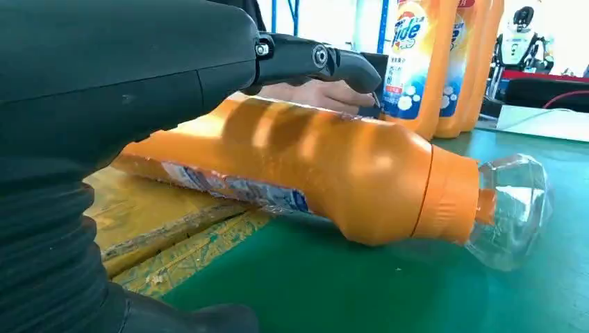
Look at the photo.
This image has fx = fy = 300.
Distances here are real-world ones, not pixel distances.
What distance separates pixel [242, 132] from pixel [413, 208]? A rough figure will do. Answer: 136 millimetres
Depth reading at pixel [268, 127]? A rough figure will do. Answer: 228 millimetres
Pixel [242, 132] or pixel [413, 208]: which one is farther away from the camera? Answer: Pixel [242, 132]
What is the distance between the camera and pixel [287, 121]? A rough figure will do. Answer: 225 millimetres
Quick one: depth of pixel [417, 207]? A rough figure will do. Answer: 197 millimetres
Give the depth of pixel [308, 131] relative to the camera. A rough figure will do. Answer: 219 millimetres
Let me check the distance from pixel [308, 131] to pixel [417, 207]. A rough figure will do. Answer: 92 millimetres
